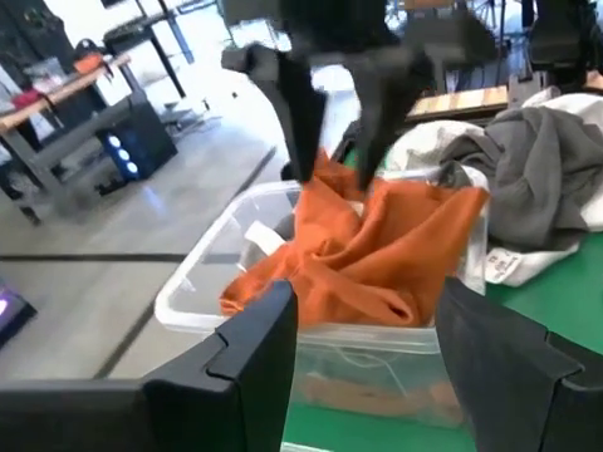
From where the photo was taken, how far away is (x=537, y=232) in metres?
0.407

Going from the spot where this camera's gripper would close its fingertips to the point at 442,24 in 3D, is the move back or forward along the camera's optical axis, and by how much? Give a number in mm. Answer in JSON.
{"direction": "forward", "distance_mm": 87}

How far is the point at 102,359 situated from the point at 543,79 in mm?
1956

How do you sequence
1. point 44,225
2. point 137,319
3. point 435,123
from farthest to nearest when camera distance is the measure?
point 44,225 > point 137,319 > point 435,123

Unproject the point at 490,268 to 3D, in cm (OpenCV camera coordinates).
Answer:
(20.1, 4.5, 41.7)

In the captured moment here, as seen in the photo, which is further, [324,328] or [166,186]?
[166,186]

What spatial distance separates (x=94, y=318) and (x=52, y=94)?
1822 millimetres

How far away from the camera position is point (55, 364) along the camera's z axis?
1.947 meters

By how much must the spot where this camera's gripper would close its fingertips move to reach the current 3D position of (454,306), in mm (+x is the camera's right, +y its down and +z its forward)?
(17, -2, -19)

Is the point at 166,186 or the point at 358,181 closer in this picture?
the point at 358,181

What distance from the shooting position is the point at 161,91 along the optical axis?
4.499 metres

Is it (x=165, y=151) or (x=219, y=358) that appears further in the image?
(x=165, y=151)

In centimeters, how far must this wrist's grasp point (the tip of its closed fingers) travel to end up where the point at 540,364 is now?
5.3

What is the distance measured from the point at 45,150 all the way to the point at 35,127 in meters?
0.268

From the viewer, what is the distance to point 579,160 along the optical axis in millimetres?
431

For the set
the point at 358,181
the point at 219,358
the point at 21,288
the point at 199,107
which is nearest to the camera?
the point at 219,358

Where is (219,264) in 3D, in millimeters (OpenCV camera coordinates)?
(-81, 38, 409)

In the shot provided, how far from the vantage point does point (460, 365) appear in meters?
0.087

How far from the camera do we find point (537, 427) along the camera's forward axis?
2.37 inches

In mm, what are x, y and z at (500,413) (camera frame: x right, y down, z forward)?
(36, 34, 71)

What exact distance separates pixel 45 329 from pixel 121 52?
8.591ft

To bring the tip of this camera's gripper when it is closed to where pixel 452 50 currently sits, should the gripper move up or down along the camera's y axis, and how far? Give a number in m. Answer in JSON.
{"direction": "up", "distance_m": 0.103}

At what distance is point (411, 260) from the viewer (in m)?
0.267

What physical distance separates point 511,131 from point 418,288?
323mm

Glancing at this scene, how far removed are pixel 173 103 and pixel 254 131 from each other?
151.6 centimetres

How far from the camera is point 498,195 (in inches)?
17.43

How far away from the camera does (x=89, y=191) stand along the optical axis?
11.310 feet
